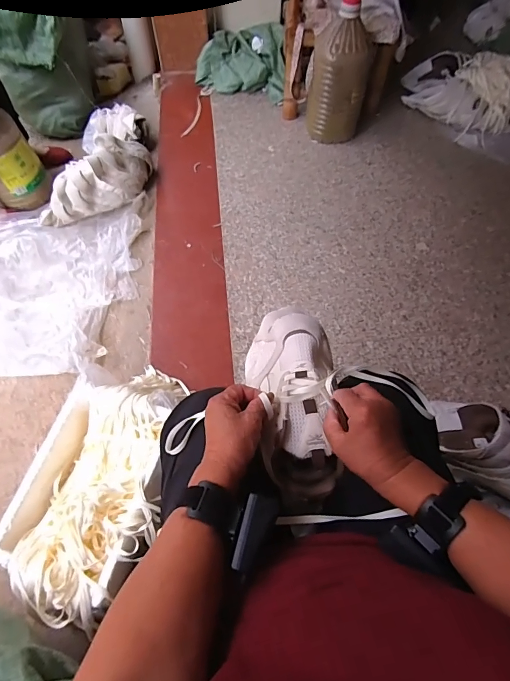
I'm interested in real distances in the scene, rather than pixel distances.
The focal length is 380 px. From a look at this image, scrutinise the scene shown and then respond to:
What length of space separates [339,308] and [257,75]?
1.108 m

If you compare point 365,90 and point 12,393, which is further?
point 365,90

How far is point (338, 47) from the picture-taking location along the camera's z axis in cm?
121.4

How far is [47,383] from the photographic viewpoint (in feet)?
3.363

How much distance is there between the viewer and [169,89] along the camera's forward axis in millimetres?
1606

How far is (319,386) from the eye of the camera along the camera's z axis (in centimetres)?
47.3

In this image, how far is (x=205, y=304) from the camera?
1090 millimetres

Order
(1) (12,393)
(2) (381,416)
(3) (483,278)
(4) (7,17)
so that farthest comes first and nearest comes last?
1. (4) (7,17)
2. (3) (483,278)
3. (1) (12,393)
4. (2) (381,416)

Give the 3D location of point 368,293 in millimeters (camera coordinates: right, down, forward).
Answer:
(330, -135, 1103)

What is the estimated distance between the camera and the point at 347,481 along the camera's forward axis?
458mm

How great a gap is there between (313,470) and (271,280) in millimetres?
742

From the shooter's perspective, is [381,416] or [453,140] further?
[453,140]

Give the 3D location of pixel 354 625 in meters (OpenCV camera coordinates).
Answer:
(0.070, 0.201, 0.267)

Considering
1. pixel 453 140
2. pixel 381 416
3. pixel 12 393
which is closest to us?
pixel 381 416

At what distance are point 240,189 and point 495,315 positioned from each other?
34.87 inches

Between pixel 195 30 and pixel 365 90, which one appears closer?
pixel 365 90

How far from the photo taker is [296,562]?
0.364 m

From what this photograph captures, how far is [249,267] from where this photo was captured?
3.771 feet

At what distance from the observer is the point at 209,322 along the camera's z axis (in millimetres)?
1061

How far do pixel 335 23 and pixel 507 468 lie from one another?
1346 millimetres

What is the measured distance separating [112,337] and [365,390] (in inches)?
31.97

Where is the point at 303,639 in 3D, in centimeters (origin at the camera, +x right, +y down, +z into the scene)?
(3.4, 21.1, 26.8)

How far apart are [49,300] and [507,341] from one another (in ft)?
4.250
